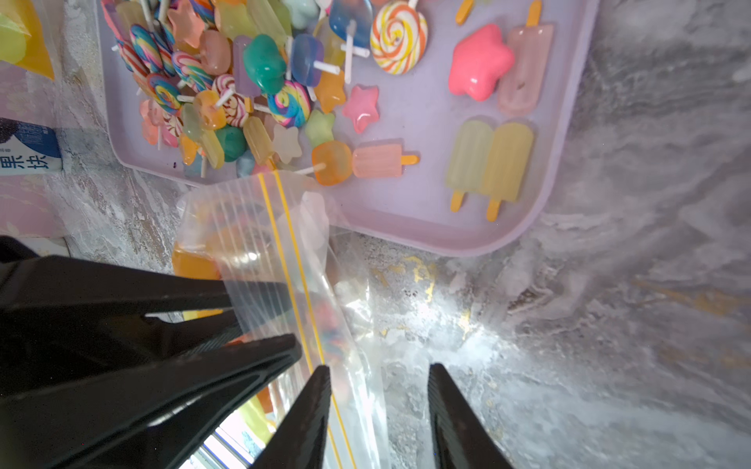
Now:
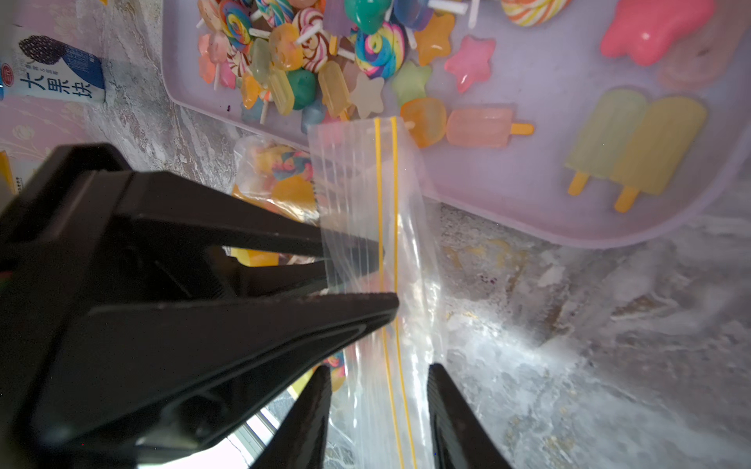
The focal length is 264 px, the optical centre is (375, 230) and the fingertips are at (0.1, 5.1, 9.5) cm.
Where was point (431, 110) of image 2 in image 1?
[338, 150]
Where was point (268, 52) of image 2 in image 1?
[196, 114]
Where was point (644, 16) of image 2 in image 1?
[471, 64]
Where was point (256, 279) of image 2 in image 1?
[177, 335]
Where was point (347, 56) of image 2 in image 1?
[265, 110]
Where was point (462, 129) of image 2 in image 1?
[364, 164]
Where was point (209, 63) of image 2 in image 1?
[151, 126]
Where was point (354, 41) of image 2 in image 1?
[267, 98]
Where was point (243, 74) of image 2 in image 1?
[180, 134]
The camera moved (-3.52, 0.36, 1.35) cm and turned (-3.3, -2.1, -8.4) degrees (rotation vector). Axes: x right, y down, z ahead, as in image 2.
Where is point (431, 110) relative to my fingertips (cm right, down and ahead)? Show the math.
In image 1: (338, 150)
Lens distortion: small
Corrected for the turn = (338, 150) rotated by (3.3, 2.1, 8.4) degrees = (361, 130)
Parallax in x = 361 - 431 = -70 px
Pixels from centre = 361 - 375 = -14 px
Depth = (focal length * move right - pixels from centre * move ahead) / parallax = (264 * (-3.52) - (-14) * 1.35) / (-70) = (-929.28 - (-18.9)) / (-70) = -910.38 / (-70) = 13.0 cm
Right of the camera ≈ 2.8 cm
Down from the camera ≈ -5.5 cm
Offset = (right, down, depth) - fingertips = (2.8, -5.5, 13.0) - (0.1, 5.1, 9.5) = (2.7, -10.6, 3.5) cm
Between the fingers? no
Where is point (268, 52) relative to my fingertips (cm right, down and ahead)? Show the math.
In image 1: (196, 114)
Lens distortion: small
Corrected for the turn = (196, 114) rotated by (3.3, 2.1, 8.4) degrees = (225, 74)
Parallax in x = 225 - 268 = -43 px
Pixels from centre = 225 - 375 = -150 px
Depth = (focal length * move right - pixels from centre * move ahead) / parallax = (264 * (-3.52) - (-150) * 1.35) / (-43) = (-929.28 - (-202.5)) / (-43) = -726.78 / (-43) = 16.9 cm
Right of the camera ≈ -6.9 cm
Down from the camera ≈ -10.7 cm
Offset = (right, down, depth) - fingertips = (-6.9, -10.7, 16.9) - (0.1, 5.1, 9.5) = (-7.0, -15.8, 7.4) cm
Between the fingers? no
